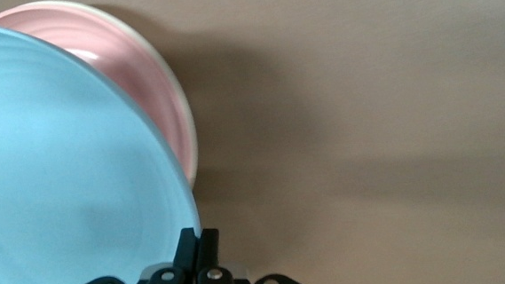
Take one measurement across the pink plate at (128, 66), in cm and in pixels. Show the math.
True span ≈ 14.1 cm
Edges: (29, 3), (196, 134)
Apparent span = sqrt((196 - 29)^2 + (134 - 3)^2) = 212 px
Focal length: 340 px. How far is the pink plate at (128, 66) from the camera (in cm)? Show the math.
Distance = focal length * true span / apparent span = 340 * 14.1 / 212 = 22.6 cm
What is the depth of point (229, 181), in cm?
26.3
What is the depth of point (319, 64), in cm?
22.5
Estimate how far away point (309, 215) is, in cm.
25.7
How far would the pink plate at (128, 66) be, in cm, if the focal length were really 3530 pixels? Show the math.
Distance = focal length * true span / apparent span = 3530 * 14.1 / 212 = 234.8 cm
